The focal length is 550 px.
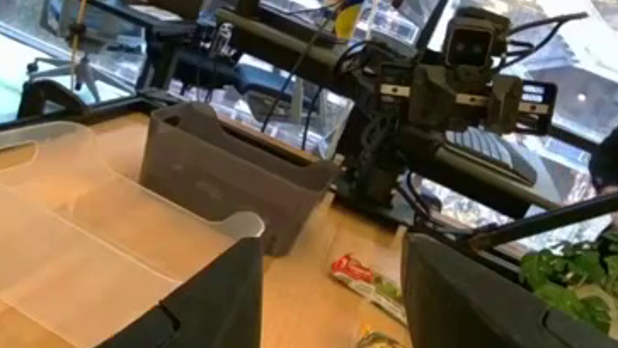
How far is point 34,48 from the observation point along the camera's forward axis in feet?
10.09

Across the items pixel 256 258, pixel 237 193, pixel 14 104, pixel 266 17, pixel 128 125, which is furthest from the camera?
pixel 14 104

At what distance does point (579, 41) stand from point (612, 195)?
2.60 meters

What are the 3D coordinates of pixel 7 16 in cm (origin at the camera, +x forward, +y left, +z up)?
(305.1, 175.6, 91.7)

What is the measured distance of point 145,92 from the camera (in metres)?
0.80

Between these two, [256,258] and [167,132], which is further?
[167,132]

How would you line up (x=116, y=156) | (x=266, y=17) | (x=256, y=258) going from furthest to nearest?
1. (x=266, y=17)
2. (x=116, y=156)
3. (x=256, y=258)

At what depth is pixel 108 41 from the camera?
2.28 m

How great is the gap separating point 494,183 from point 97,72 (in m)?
2.46

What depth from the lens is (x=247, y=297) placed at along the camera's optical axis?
7.9 cm

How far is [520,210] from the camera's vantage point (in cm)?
100.6

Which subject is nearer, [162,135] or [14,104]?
[162,135]

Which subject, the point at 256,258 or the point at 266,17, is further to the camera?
the point at 266,17

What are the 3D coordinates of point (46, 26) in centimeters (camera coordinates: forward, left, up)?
(302.5, 150.4, 84.4)

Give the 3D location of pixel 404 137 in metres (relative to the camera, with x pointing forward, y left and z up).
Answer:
(0.734, -0.123, 0.049)

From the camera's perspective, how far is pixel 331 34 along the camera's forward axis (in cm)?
119.9

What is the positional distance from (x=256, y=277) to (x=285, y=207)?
1.468ft

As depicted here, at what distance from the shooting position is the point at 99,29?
2.25 metres

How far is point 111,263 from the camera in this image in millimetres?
304

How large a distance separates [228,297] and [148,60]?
242.8 cm

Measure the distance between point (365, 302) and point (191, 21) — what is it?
183.3 centimetres

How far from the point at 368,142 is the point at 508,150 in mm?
569

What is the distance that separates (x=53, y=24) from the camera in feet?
9.89
